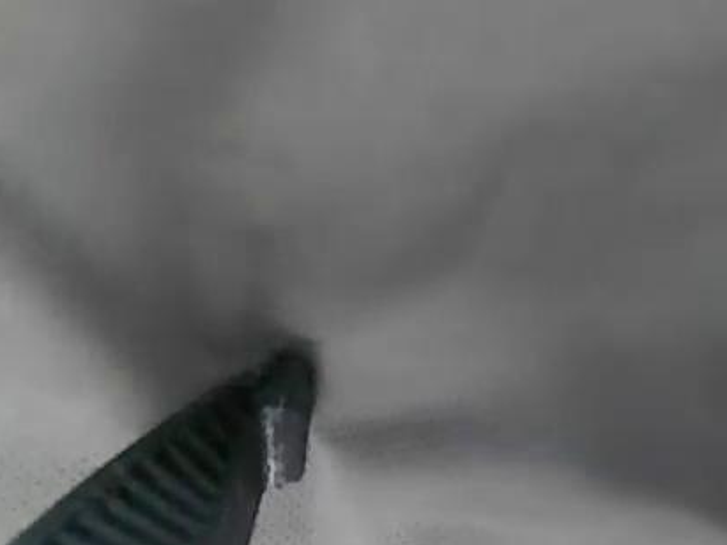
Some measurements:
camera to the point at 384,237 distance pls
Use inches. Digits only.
4.4
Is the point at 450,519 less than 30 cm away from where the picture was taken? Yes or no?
yes
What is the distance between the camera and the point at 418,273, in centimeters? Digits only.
11.6
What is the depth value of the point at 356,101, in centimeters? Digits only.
10.1
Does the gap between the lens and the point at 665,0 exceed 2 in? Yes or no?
yes
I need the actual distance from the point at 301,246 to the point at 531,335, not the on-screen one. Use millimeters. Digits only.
37
